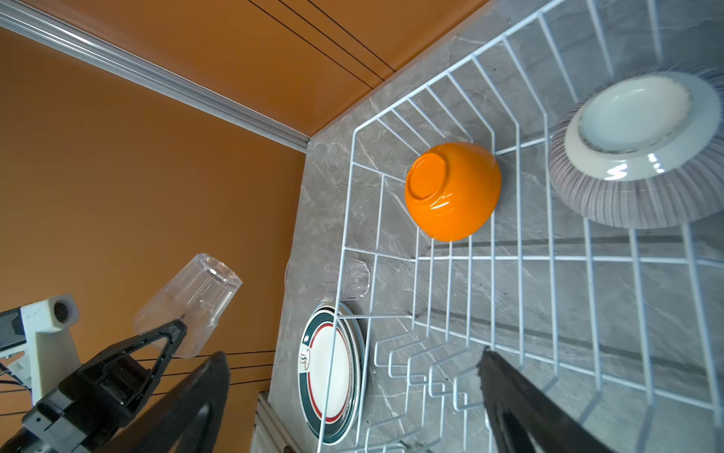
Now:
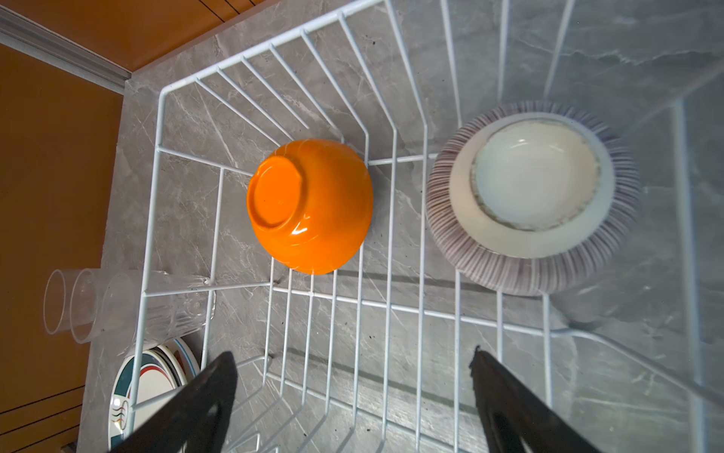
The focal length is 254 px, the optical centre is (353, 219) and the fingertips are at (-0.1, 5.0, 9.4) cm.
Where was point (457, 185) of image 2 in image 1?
[570, 141]
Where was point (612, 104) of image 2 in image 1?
out of view
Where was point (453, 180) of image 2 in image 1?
[567, 138]
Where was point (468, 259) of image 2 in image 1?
[588, 196]
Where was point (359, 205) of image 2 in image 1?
[489, 181]
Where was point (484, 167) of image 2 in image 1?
[590, 120]
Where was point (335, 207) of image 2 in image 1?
[470, 182]
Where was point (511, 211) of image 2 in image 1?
[615, 143]
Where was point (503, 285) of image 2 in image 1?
[627, 218]
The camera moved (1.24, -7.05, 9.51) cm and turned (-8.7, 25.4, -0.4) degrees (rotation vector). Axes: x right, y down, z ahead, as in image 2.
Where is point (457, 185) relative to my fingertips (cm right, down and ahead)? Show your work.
In image 1: (570, 141)
Lens distortion: small, but non-square pixels can throw off triangulation
Depth by eye: about 13.2 cm
Right of the camera: about 5.4 cm
Down from the camera: about -1.6 cm
From the fingertips = (right, down, depth) - fingertips = (5.4, -1.6, 13.2) - (-0.1, 5.0, 9.4) = (5.5, -6.6, 3.8) cm
Would closing now pinch that exact spot? no
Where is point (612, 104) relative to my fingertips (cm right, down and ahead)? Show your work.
In image 1: out of view, so can't triangulate
Depth by eye: about 16.8 cm
Right of the camera: about 17.2 cm
Down from the camera: about -7.1 cm
From the fingertips = (right, down, depth) - fingertips = (17.2, -7.1, 16.8) - (-0.1, 5.0, 9.4) = (17.3, -12.1, 7.4) cm
Would closing now pinch that exact spot? no
